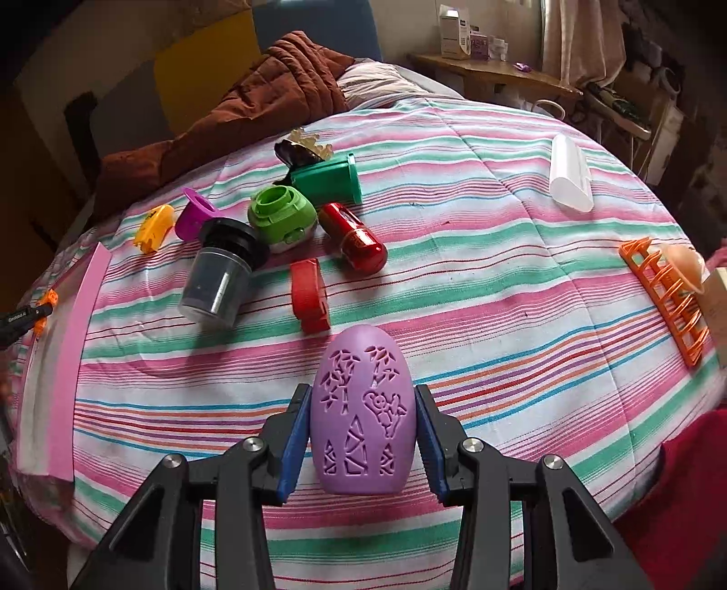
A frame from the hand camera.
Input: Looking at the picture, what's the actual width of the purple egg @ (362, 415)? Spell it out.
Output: forty-one millimetres
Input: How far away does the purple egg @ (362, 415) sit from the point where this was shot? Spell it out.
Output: ninety-six millimetres
